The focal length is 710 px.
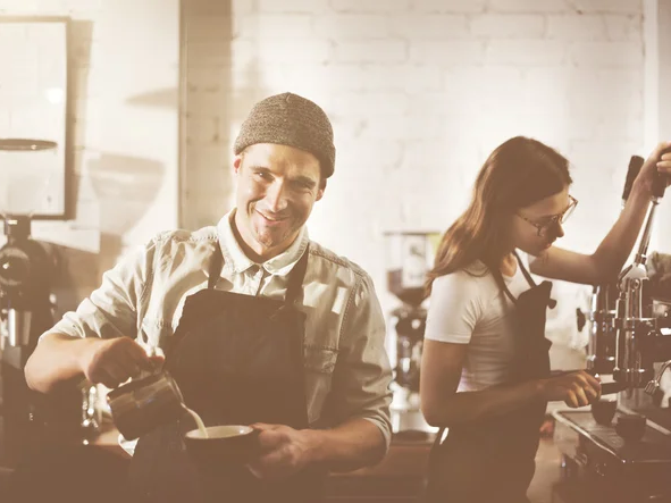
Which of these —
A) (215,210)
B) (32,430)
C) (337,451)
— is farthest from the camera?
(215,210)

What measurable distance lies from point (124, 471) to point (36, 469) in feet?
0.90

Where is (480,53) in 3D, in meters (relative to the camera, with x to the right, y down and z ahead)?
(0.50, -0.68, 2.43)

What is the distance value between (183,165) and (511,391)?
4.63 feet

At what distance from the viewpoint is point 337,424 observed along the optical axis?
151 centimetres

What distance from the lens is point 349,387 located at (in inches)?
59.1

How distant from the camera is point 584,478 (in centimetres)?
160

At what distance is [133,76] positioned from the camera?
91.1 inches

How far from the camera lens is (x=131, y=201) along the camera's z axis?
235 centimetres

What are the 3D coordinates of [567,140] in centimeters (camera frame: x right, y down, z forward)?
(79, -38, 241)

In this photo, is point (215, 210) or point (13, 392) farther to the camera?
point (215, 210)

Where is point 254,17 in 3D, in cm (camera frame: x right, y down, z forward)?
(-28, -80, 242)

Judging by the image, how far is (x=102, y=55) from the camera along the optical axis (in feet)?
7.60

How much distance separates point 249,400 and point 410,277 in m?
1.06

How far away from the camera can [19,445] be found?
1.99 m

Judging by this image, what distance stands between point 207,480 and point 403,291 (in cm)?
111

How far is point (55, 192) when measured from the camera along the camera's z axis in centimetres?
232

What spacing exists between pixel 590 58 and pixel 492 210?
1.12 metres

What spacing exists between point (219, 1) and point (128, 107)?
49cm

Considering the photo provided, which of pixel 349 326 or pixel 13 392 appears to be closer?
pixel 349 326

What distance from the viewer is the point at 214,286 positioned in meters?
1.52

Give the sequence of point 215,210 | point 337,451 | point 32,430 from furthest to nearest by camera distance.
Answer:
point 215,210 → point 32,430 → point 337,451

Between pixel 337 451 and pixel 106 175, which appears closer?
pixel 337 451
